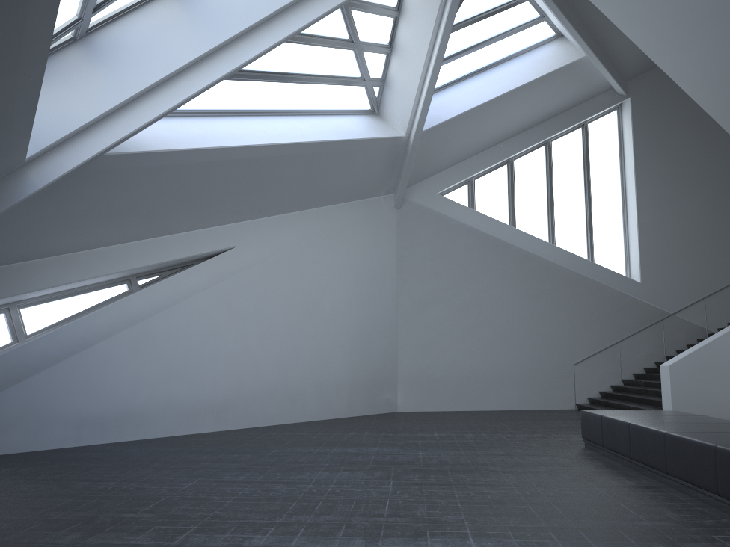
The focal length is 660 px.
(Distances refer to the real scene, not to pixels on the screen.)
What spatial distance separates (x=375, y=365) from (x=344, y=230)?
359 cm

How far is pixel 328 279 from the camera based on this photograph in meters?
15.8

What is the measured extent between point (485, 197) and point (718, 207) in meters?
7.63

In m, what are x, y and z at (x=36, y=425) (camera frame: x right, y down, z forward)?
(-4.86, 2.25, 9.87)

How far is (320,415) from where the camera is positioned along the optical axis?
15187 mm

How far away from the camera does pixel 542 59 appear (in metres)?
18.4

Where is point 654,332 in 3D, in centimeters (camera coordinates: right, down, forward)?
(867, 176, 1977)

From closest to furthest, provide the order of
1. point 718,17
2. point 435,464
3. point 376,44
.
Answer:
point 435,464, point 718,17, point 376,44

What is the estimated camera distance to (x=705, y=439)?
21.0 ft

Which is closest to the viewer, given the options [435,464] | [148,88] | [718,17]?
[435,464]

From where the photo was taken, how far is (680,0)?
1071 cm

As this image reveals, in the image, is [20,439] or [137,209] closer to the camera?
[20,439]

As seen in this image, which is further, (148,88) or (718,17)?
(718,17)

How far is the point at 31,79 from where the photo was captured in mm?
6108

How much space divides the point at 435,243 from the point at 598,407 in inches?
241

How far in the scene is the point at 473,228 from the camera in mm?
18955

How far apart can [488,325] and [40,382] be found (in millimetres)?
12033

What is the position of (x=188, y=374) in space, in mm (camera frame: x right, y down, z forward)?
(-3244, 1859, 12213)

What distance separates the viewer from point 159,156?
1090 cm

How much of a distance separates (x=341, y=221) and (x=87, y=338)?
7.29 meters

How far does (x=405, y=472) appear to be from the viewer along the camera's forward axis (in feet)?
26.0

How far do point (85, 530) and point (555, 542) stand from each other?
356cm

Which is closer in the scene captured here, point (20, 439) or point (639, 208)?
point (20, 439)
